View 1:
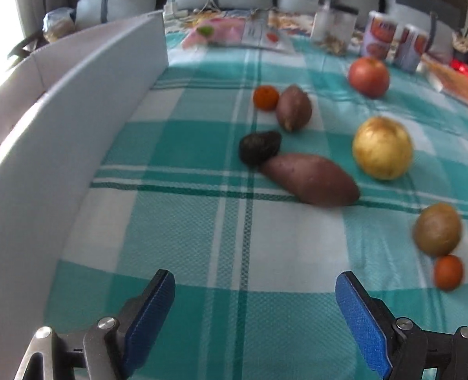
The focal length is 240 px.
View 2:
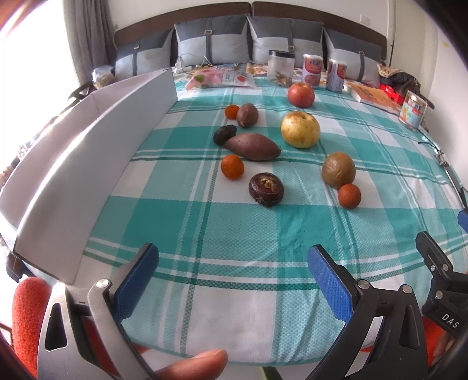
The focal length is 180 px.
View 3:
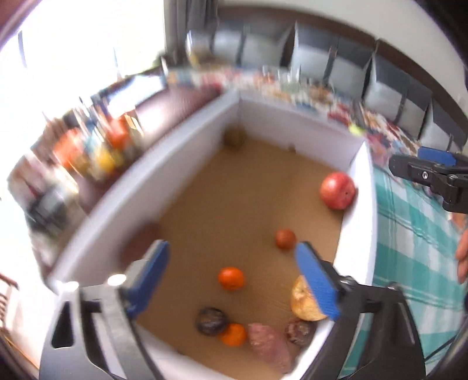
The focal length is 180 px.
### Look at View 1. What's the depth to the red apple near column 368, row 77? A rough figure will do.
Maybe 29 cm.

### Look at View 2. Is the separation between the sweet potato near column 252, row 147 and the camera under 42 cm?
yes

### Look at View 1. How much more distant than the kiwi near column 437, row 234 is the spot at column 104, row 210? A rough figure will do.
Close to 5 cm.

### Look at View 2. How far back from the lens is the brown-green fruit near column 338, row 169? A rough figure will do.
It's 20 cm away.

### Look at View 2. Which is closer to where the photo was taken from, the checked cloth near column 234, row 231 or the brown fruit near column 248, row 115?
That's the checked cloth.

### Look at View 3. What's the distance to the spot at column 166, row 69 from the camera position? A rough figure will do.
About 104 cm from the camera.

